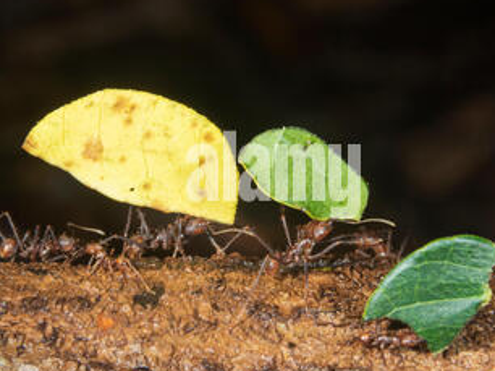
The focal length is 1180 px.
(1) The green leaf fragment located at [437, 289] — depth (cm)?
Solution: Around 9.6 centimeters.
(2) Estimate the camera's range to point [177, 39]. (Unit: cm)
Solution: 11.9 centimeters.
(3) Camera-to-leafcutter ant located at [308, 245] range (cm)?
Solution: I'd say 11.5 centimeters.
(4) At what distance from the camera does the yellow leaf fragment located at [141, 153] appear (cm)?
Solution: It's about 11.2 centimeters away.
